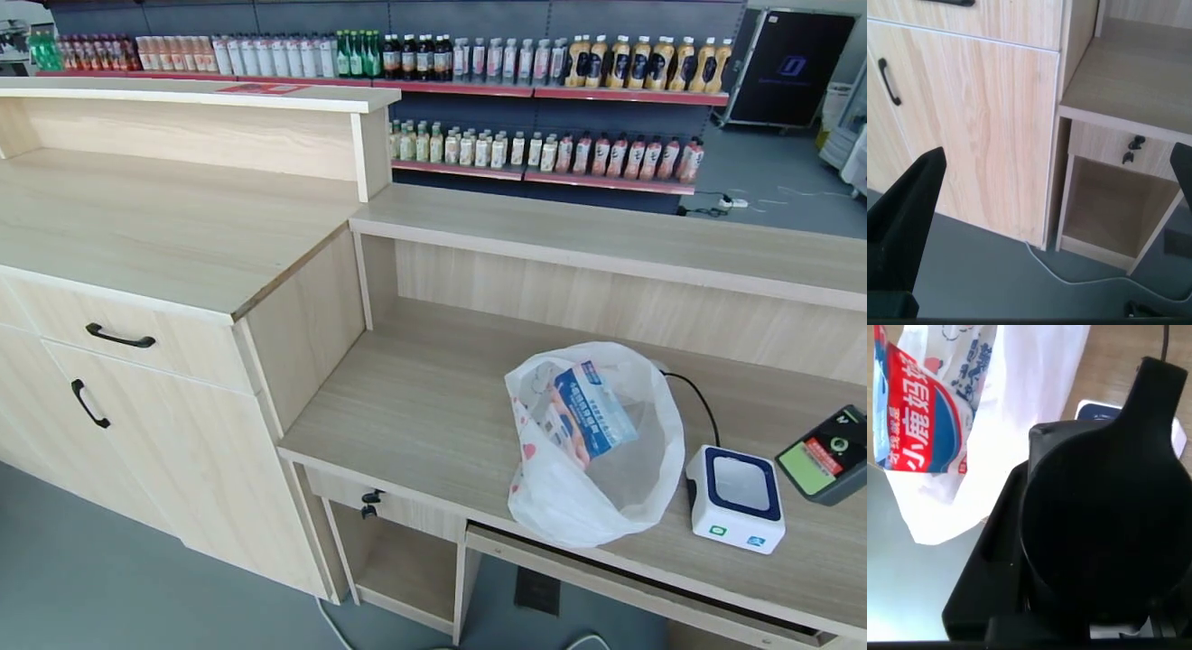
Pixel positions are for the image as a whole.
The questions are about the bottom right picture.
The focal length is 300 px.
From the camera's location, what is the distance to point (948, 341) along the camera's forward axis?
42.4cm

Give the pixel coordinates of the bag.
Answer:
(1025,379)

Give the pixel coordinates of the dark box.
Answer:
(1055,436)

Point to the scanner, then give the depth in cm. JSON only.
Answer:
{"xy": [1096, 412], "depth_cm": 28.8}

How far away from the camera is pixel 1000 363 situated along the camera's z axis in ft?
0.912

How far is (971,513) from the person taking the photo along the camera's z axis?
32.6cm

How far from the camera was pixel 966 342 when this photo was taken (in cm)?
42.1

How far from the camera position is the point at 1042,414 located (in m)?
0.321

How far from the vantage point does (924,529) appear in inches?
12.62
